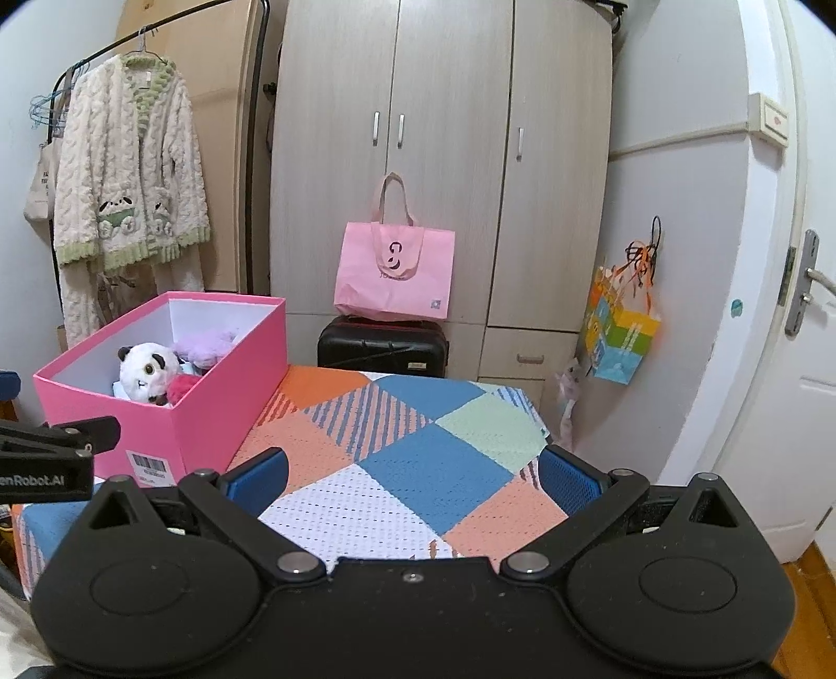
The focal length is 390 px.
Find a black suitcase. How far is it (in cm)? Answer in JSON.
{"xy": [384, 347], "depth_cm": 103.7}
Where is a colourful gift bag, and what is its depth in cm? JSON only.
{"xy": [622, 334], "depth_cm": 81.6}
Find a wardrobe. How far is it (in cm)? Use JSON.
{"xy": [444, 156], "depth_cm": 103.1}
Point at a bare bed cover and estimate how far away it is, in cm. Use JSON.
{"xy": [418, 459], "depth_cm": 40.4}
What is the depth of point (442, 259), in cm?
105.4
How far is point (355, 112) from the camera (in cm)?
96.8
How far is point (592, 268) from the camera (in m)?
1.180
